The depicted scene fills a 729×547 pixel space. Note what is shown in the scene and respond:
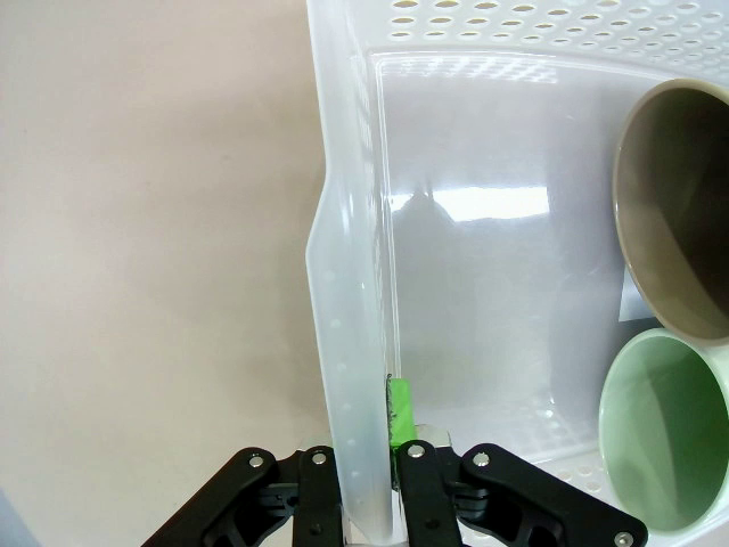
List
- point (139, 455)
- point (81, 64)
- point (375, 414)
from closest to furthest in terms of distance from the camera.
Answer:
point (375, 414) < point (81, 64) < point (139, 455)

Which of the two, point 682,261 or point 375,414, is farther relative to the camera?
point 682,261

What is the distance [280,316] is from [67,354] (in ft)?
0.360

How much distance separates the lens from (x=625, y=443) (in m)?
0.162

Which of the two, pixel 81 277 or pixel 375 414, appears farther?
pixel 81 277

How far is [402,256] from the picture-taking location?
0.162m

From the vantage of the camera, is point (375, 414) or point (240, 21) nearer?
point (375, 414)

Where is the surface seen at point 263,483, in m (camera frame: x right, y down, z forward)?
(-0.023, 0.049, 0.092)

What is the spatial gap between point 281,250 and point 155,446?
12.1 centimetres

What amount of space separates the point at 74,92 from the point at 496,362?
8.75 inches

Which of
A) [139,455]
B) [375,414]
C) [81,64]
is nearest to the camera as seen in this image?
[375,414]

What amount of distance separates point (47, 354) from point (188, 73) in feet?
0.485

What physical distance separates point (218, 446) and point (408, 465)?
0.125m

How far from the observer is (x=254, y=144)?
152mm

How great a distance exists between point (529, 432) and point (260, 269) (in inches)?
5.96

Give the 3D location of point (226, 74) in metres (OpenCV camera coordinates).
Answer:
(-0.051, -0.082, 0.143)

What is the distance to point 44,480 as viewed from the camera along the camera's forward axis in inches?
7.14

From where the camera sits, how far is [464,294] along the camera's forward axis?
0.166 meters

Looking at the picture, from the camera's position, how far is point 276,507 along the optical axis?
95mm

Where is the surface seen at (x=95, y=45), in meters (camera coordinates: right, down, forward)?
(-0.111, -0.101, 0.131)

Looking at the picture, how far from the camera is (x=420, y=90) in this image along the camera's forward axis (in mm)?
145

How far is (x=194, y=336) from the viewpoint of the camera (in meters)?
0.168

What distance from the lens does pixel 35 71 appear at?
0.129m
